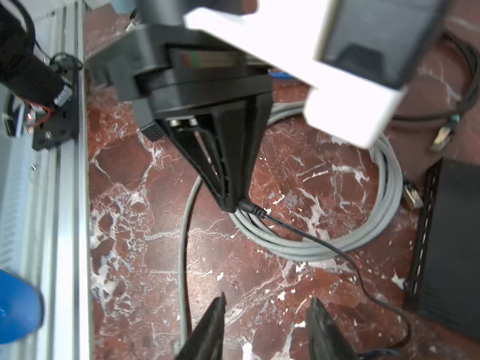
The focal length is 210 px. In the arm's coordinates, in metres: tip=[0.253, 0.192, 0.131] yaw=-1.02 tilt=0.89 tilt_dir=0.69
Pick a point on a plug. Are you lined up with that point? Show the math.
Plug: at (447, 130)
Spot straight below the gripper: (281, 294)
Error right in the picture ≈ 0.190 m
Error up in the picture ≈ 0.154 m
Picture right, in the arm's axes = (cos(yaw), sin(yaw)) = (cos(-1.02), sin(-1.02)) = (0.523, -0.852)
Picture up, in the arm's axes = (-sin(yaw), cos(yaw)) = (0.852, 0.523)
Move = error right * picture right + error up * picture up = 0.190 * (0.523, -0.852) + 0.154 * (0.852, 0.523) = (0.231, -0.081) m
Target = tip + move = (0.253, 0.192) + (0.231, -0.081) = (0.484, 0.111) m
Length of the move = sqrt(0.231^2 + (-0.081)^2) = 0.245 m
Lined up (within 0.02 m)? 0.245 >= 0.02, so no
